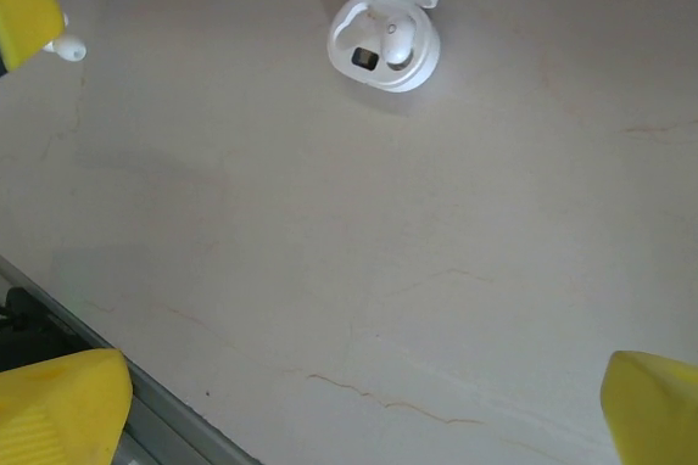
If the gripper was sweeping rightward in the camera view to line up with the earbud at (66,49) and stopped now, which describes its error, stopped short or overshot? -> overshot
To get the metal rail at (155,447) more centred, should the arm rotate the camera a bit right? -> no
